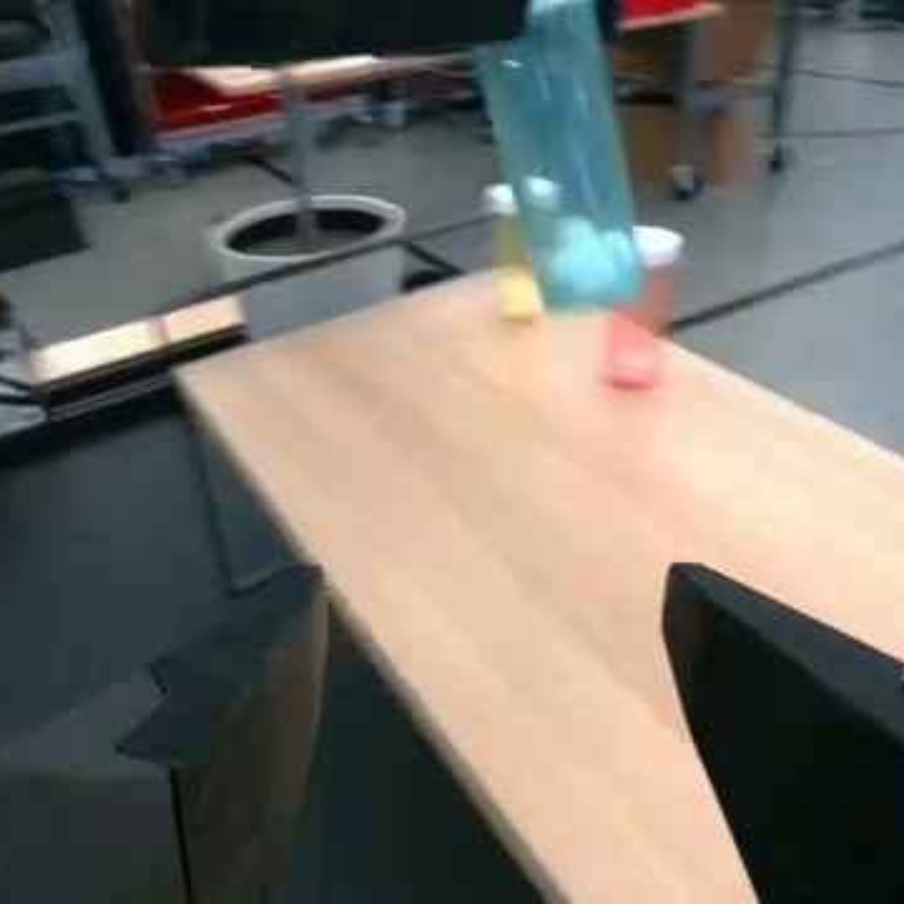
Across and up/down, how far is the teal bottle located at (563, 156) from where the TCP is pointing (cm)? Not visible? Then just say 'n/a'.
right 1.8 cm / up 5.5 cm

